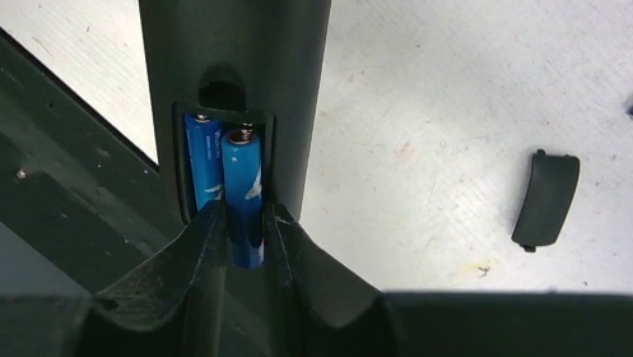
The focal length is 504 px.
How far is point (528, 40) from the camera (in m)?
0.259
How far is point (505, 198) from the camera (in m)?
0.299
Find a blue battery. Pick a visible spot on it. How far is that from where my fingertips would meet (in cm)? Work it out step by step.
Where the fingertips would meet: at (243, 207), depth: about 14.9 cm
Blue battery: at (245, 185), depth: about 13.8 cm
Ahead = object depth - fingertip depth = 13.8 - 14.9 = -1.1 cm
Right of the fingertips: about 0.1 cm
Down from the fingertips: about -0.8 cm
Total distance = sqrt(ahead^2 + right^2 + down^2) = sqrt((-1.1)^2 + 0.1^2 + (-0.8)^2) = 1.4 cm
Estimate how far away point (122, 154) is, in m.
0.342
